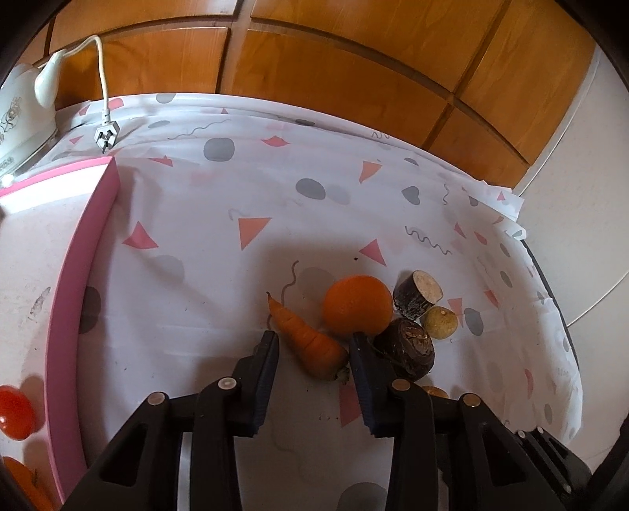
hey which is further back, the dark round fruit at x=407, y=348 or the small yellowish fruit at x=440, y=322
The small yellowish fruit.
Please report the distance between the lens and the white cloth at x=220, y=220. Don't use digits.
Seventeen centimetres.
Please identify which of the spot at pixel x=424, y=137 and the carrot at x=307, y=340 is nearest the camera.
The carrot at x=307, y=340.
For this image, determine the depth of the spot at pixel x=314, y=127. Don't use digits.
Thirty-three centimetres.
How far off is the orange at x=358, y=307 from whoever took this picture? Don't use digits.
Twelve centimetres.
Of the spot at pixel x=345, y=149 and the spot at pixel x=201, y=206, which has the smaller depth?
The spot at pixel x=201, y=206.
